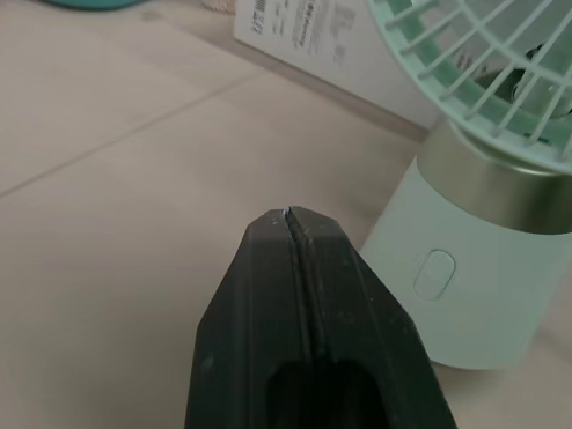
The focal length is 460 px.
1. In terms of depth, which comes first from the camera: the oval button located at (434, 274) or the surface at (259, 80)? Tell me briefly.
The oval button located at (434, 274) is nearer.
2. Can you tell how far the surface at (439, 300) is from the camera? Tell me briefly.
18.2 cm from the camera.
3. Can you tell how far the surface at (431, 307) is from the camera? Tell me briefly.
Estimated at 18.4 cm.
4. Camera-to-surface at (563, 168) range? Tell me briefly.
The surface at (563, 168) sits about 13.7 cm away.
5. Tell me how far into the scene the surface at (552, 46) sits, measured from the camera. Tell me briefly.
The camera is 12.6 cm from the surface at (552, 46).
